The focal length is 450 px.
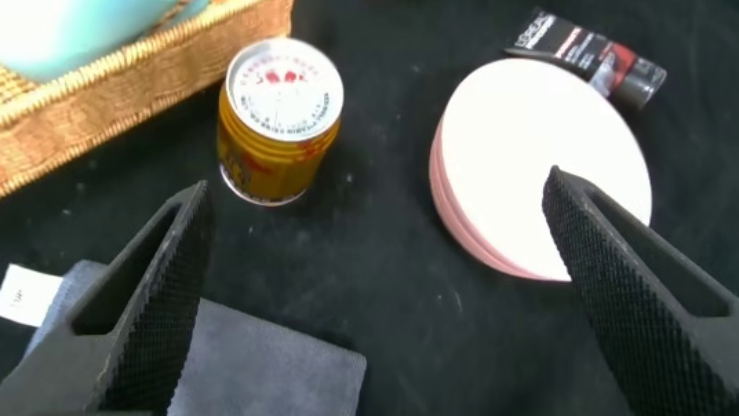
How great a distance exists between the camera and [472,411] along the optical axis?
0.937 ft

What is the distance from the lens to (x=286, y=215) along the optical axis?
11.47 inches

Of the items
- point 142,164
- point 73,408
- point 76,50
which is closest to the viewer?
point 73,408

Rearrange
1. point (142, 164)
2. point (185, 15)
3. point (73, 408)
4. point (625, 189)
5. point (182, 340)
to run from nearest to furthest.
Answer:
point (73, 408) < point (182, 340) < point (185, 15) < point (142, 164) < point (625, 189)

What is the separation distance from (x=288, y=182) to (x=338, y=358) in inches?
4.14

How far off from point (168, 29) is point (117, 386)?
22.7cm

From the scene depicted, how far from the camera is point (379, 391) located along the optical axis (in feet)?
0.894

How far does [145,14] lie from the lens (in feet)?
0.727

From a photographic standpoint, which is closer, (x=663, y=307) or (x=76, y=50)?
(x=663, y=307)

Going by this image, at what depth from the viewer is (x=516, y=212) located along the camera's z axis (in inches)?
10.64

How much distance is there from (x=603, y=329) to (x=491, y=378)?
0.223 meters

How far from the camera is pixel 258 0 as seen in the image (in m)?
0.265

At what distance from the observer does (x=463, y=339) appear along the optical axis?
30.0 centimetres

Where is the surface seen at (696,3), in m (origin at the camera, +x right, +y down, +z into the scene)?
(0.365, -0.229, 0.515)

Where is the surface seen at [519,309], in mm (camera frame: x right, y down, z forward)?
(105, 71, 321)

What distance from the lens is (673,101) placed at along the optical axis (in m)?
0.446

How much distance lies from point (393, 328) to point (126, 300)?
0.741 ft

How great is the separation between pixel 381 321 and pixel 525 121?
6.39 inches

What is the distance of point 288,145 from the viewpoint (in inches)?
8.65

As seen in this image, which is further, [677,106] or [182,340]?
[677,106]

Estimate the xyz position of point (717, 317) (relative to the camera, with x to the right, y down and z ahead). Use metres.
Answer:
(0.056, 0.018, 0.075)

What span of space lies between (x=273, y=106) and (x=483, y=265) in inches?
7.46

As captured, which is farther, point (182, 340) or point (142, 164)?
point (142, 164)
